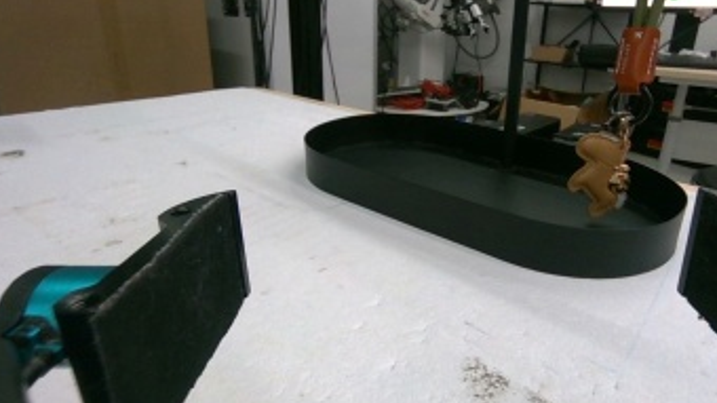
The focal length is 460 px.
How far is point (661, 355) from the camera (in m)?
0.188
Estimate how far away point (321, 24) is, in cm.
147.9
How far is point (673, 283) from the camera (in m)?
0.237
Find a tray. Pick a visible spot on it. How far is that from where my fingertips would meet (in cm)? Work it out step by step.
Where the fingertips would meet: pixel (449, 216), depth ≈ 11.2 cm
Tray: pixel (441, 214), depth ≈ 27.9 cm
Ahead = object depth - fingertip depth = 27.9 - 11.2 = 16.7 cm
Right of the fingertips ≈ 0.9 cm
Down from the fingertips ≈ 0.9 cm
Straight-line distance = √(ahead² + right² + down²) = √(16.7² + 0.9² + 0.9²) = 16.7 cm
